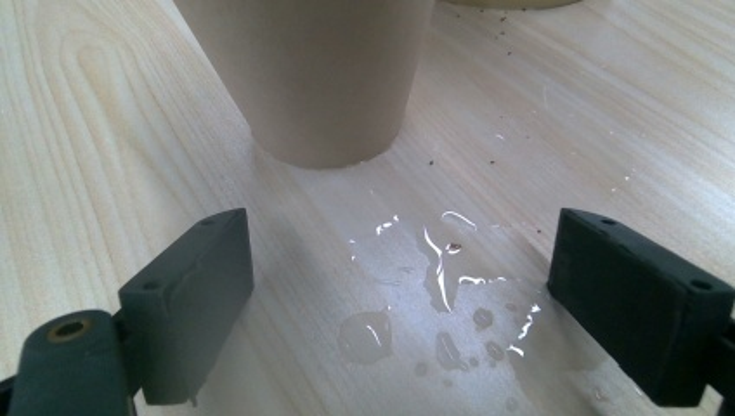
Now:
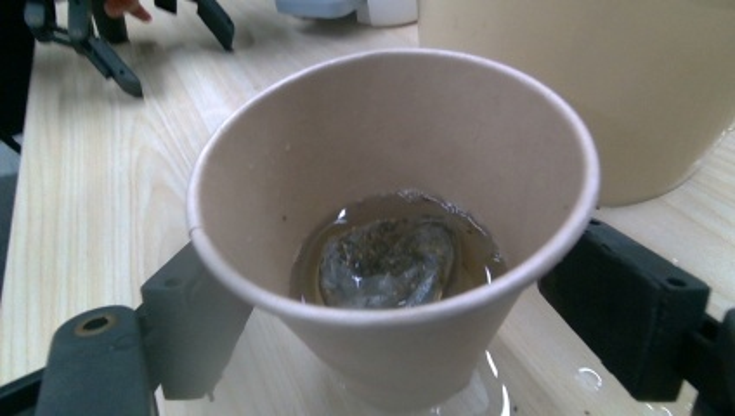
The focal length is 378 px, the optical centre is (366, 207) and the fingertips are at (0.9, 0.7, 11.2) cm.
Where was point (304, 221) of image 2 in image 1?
out of view
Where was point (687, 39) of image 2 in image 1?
out of view
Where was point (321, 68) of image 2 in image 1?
out of view
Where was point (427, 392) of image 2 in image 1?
[359, 134]
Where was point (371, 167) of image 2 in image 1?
out of view
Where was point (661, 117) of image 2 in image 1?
out of view
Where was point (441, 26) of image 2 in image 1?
out of view
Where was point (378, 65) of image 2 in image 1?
out of view
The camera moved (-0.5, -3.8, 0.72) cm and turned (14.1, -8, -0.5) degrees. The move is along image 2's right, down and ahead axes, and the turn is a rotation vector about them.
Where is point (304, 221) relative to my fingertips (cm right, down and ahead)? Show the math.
Match in image 1: out of view, so can't triangulate
Depth ≈ 9.7 cm
Right of the camera = (x - centre x) * depth / focal length = (304 - 366) * 9.7 / 378 = -1.6 cm
Down from the camera = (y - centre y) * depth / focal length = (221 - 207) * 9.7 / 378 = 0.4 cm
From the fingertips = (right, down, depth) - fingertips = (-1.6, 0.4, 9.7) - (0.9, 0.7, 11.2) = (-2.5, -0.3, -1.5) cm
Would closing now pinch that exact spot? maybe
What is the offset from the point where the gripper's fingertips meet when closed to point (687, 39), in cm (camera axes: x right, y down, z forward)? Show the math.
Match in image 1: out of view, so can't triangulate
Depth ≈ 10.2 cm
Right of the camera = (x - centre x) * depth / focal length = (687 - 366) * 10.2 / 378 = 8.7 cm
Down from the camera = (y - centre y) * depth / focal length = (39 - 207) * 10.2 / 378 = -4.5 cm
From the fingertips = (right, down, depth) - fingertips = (8.7, -4.5, 10.2) - (0.9, 0.7, 11.2) = (7.8, -5.2, -1.0) cm
Would closing now pinch that exact spot? no
